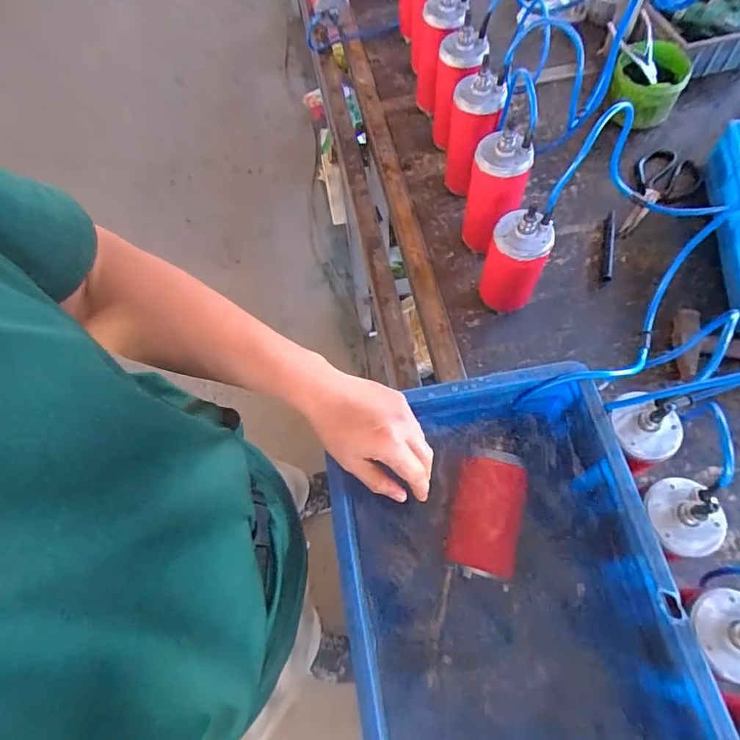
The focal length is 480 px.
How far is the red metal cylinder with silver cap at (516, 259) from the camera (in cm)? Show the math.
Edge pixels: (536, 206), (493, 310)
True size ~ 15.3 cm
Size in the image = sqrt((536 - 493)**2 + (310 - 206)**2) = 113 px
Depth = focal length * true size / size in the image = 480 * 15.3 / 113 = 65.0 cm
